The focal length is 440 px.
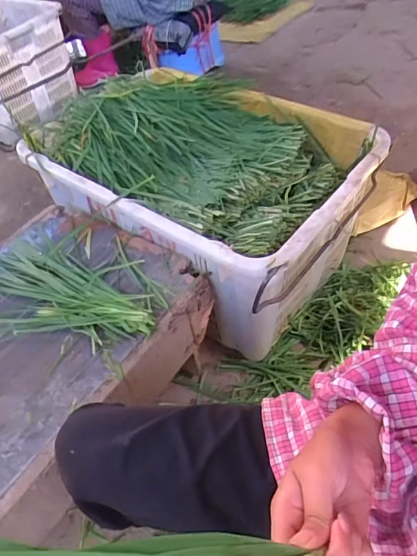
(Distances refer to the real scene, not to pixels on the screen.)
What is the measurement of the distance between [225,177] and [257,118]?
0.251 m

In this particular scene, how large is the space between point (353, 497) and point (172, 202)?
0.626m

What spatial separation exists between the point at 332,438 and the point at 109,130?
783mm

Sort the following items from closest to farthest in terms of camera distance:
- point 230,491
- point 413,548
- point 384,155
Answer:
1. point 413,548
2. point 230,491
3. point 384,155

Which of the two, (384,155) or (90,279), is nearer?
(90,279)

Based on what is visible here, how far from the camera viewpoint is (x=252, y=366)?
0.924 meters

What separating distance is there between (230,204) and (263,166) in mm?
113

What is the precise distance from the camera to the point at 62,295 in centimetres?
72.0

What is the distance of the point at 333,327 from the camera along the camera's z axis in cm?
93.2

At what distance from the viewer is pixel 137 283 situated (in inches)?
29.97

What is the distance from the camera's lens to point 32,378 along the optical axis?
25.59 inches

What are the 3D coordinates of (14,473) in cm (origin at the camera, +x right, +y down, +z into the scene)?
(-24.9, 25.1, 55.9)

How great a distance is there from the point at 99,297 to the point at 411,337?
485 millimetres

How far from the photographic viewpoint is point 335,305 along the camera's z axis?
952 millimetres

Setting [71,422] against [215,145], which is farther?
[215,145]

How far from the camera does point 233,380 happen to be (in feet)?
3.082

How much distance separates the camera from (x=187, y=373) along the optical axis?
0.927 metres

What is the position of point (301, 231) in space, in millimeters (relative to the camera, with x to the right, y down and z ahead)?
(149, -75, 697)

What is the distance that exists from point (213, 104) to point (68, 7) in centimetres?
73.3

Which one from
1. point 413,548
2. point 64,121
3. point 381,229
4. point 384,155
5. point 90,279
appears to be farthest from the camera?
point 381,229

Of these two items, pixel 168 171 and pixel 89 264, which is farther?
pixel 168 171

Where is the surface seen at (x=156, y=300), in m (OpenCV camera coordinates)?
(-0.086, 0.037, 0.720)

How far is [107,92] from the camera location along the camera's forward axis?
930 mm
